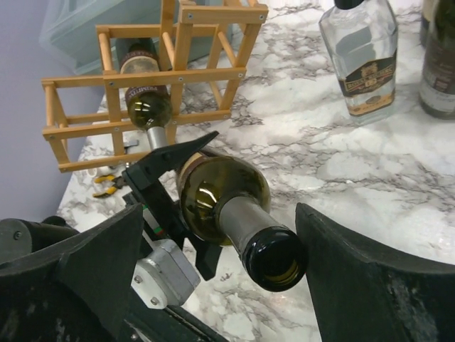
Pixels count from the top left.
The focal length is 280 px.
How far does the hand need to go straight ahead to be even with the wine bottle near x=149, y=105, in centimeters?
about 29.3 centimeters
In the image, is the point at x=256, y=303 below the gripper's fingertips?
yes
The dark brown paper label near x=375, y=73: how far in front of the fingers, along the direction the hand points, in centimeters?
about 20.7 centimeters
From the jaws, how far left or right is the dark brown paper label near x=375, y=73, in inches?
6.8 inches right
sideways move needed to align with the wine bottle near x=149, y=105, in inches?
4.8 inches left
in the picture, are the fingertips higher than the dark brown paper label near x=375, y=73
no
